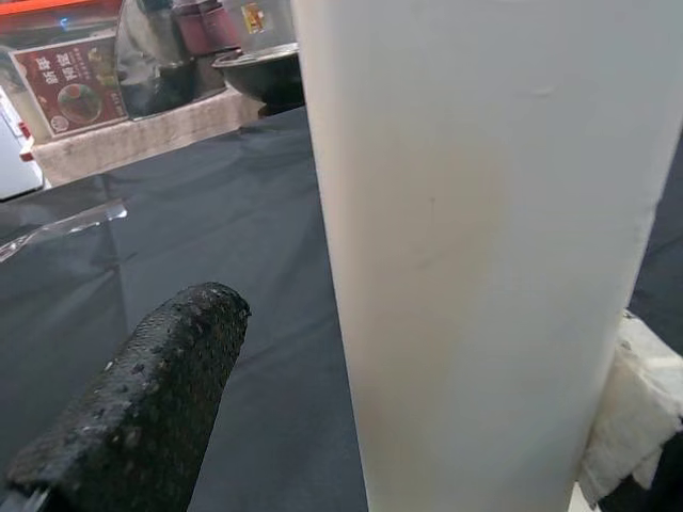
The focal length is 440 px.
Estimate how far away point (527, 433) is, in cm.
7.2
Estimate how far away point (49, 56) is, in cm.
97.0
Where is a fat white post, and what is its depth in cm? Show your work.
Location: (481, 245)
Edges: (330, 256), (642, 256)
Span in the image = 642 - 330 = 312 px
Real span: about 4.5 cm
Distance from the camera = focal length * real span / span in the image = 440 * 4.5 / 312 = 6.3 cm
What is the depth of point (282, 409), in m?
0.206
